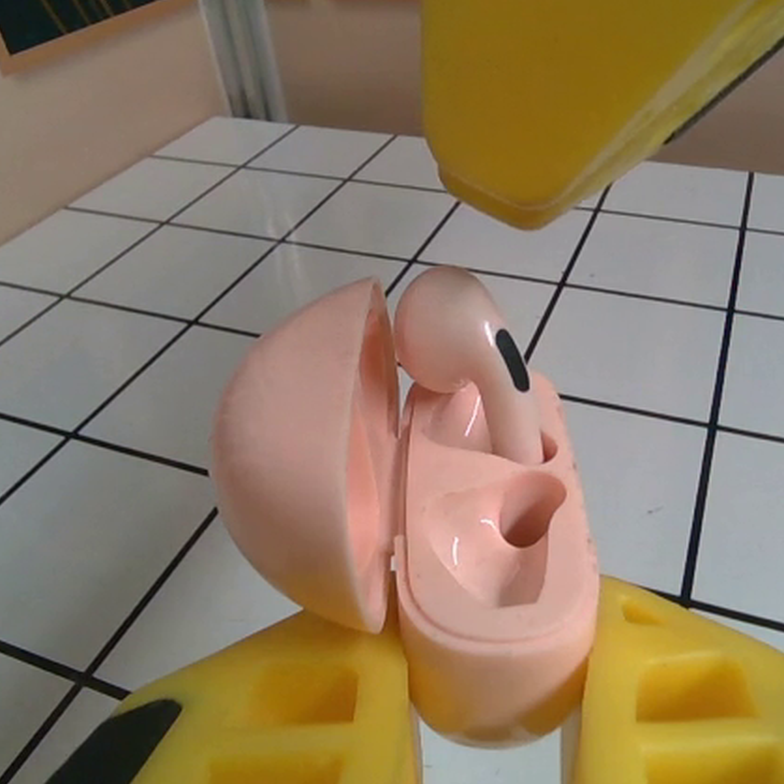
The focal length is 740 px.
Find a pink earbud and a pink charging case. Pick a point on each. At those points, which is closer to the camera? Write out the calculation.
Pink earbud: at (453, 341), depth ≈ 8.6 cm
Pink charging case: at (333, 500), depth ≈ 6.5 cm
Compare the depths: 6.5 < 8.6
Answer: pink charging case
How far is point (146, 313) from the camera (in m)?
0.453
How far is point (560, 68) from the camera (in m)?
0.064
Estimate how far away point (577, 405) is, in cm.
36.9
